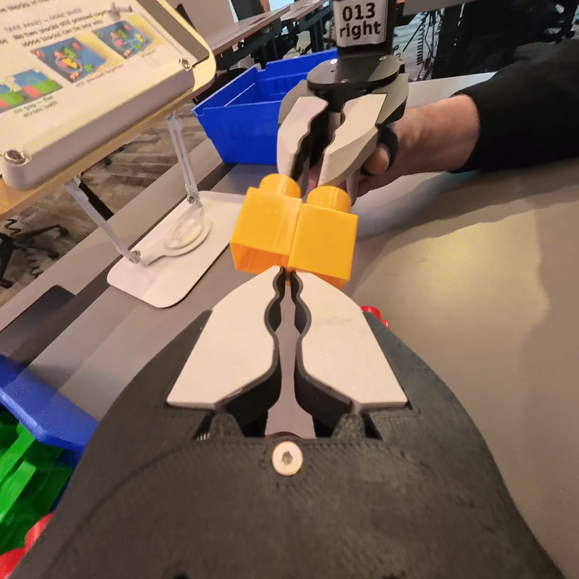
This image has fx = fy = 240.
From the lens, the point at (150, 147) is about 3.21 meters away.
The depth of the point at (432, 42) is 2.41 meters.
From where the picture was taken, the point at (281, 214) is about 0.13 meters away.
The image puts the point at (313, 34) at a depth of 3.06 meters.
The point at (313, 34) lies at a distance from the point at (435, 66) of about 2.75 meters.
